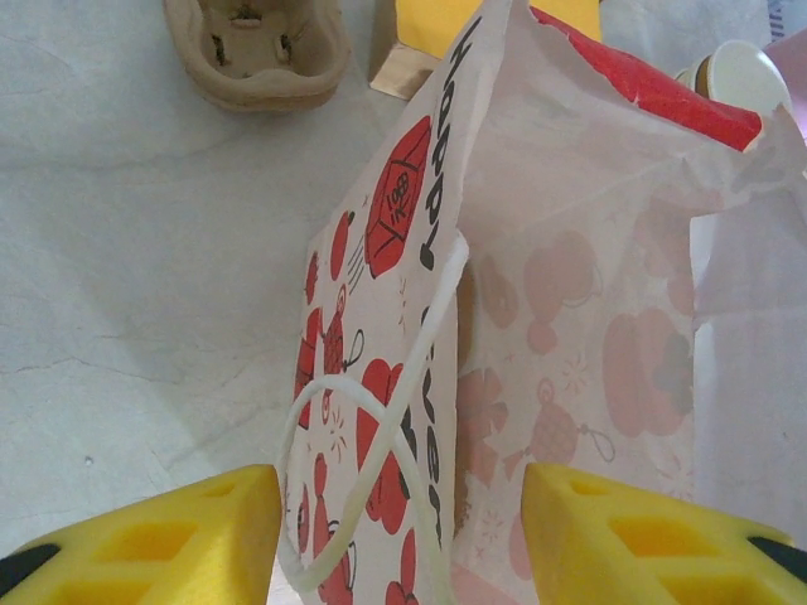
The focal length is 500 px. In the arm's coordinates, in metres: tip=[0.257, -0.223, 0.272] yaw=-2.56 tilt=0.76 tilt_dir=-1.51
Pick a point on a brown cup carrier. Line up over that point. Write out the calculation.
Brown cup carrier: at (259, 56)
Spot straight below the gripper: (233, 425)
Offset right in the picture ≈ 0.001 m
Offset up in the picture ≈ 0.249 m
Picture right, in the arm's axes = (cos(yaw), sin(yaw)) = (cos(-2.56), sin(-2.56)) = (-0.836, -0.549)
Picture up, in the arm's axes = (-sin(yaw), cos(yaw)) = (0.549, -0.836)
Move = offset right · picture right + offset up · picture up = 0.001 · (-0.836, -0.549) + 0.249 · (0.549, -0.836) = (0.136, -0.209) m
Goal = tip + move = (0.257, -0.223) + (0.136, -0.209) = (0.393, -0.432) m
Length of the move = √(0.136² + (-0.209)²) = 0.249 m
Lined up before the move (within 0.02 m)? 0.249 ≥ 0.02, so no
